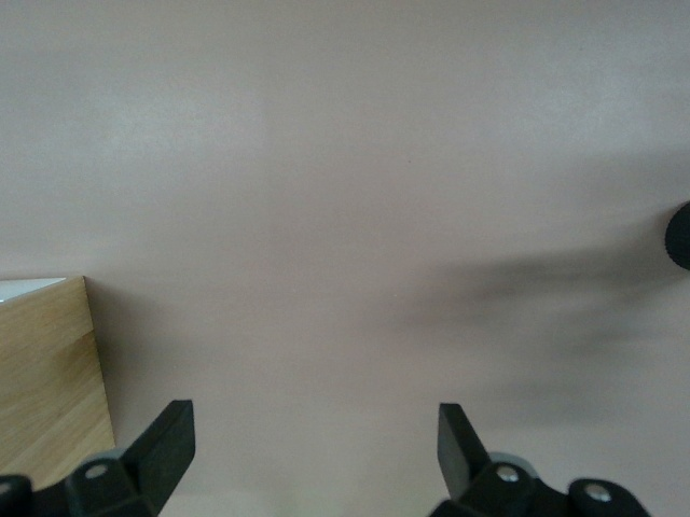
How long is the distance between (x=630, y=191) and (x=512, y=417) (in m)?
0.335

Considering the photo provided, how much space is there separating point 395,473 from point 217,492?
264mm

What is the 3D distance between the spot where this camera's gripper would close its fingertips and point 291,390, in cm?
43.3

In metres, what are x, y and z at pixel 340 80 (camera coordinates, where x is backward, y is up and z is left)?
(-0.493, 0.214, 0.009)

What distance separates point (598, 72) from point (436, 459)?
54.6cm

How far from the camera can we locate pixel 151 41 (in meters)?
0.486

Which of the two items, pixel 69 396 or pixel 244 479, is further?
pixel 244 479

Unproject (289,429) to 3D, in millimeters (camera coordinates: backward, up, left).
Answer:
(-587, -239, 82)

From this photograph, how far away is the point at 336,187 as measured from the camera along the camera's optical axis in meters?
0.518

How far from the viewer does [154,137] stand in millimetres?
508

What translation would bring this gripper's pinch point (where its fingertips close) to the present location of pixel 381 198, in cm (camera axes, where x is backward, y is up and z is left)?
(-35.6, 13.6, -5.2)

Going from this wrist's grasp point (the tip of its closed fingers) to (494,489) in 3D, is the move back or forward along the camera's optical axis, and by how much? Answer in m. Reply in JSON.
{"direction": "back", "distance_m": 0.064}

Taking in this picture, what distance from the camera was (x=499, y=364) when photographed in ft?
1.844

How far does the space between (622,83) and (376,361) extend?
0.456m

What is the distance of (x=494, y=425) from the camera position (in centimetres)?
58.1

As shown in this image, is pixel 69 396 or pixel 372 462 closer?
pixel 69 396

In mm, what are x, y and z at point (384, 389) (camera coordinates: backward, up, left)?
(-572, -177, -50)

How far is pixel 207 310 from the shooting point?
0.552 m

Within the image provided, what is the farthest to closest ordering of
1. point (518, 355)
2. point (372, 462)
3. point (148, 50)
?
point (372, 462) → point (518, 355) → point (148, 50)

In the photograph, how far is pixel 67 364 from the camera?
51.1cm

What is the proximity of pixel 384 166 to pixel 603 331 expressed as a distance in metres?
0.364

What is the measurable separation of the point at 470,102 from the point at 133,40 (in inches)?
15.97

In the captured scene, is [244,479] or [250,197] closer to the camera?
[250,197]

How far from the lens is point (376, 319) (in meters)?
0.552

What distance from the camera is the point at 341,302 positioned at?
1.796ft

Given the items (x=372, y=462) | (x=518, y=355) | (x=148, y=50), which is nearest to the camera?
(x=148, y=50)

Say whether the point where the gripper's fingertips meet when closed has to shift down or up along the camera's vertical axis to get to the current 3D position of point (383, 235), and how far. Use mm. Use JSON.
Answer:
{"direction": "up", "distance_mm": 91}
